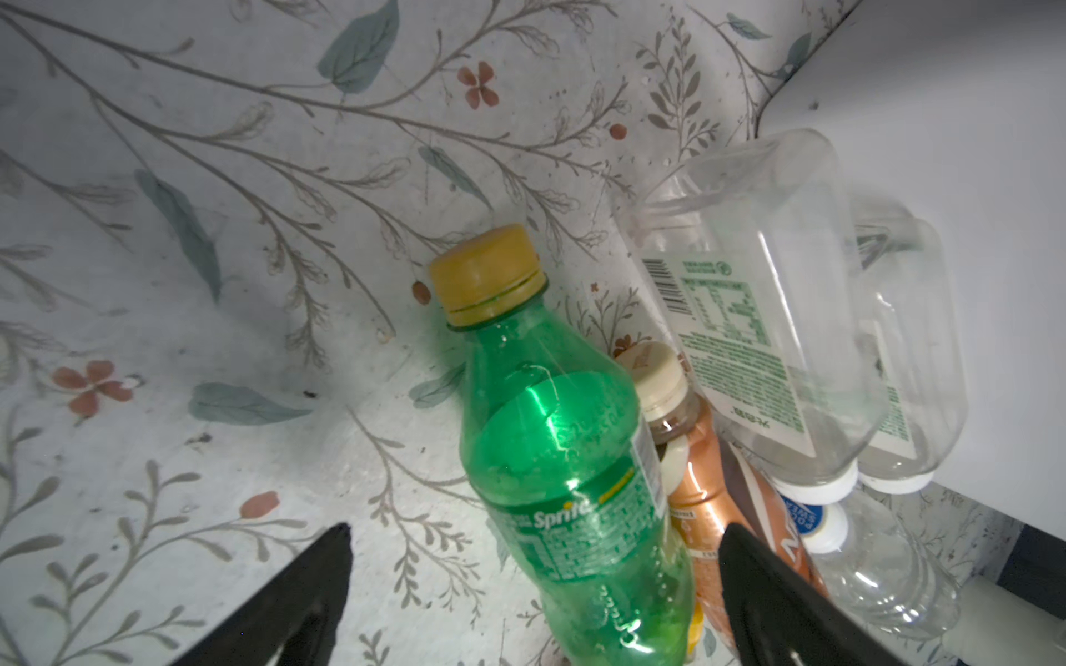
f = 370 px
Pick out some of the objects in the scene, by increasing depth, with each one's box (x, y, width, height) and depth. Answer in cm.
green Sprite bottle: [429, 225, 266, 441]; 10.1 cm
clear plastic container: [620, 130, 268, 373]; 11.2 cm
orange bottle: [617, 342, 209, 308]; 15.0 cm
clear plastic container: [856, 218, 111, 276]; 15.7 cm
clear plastic bottle: [785, 490, 174, 151]; 19.8 cm

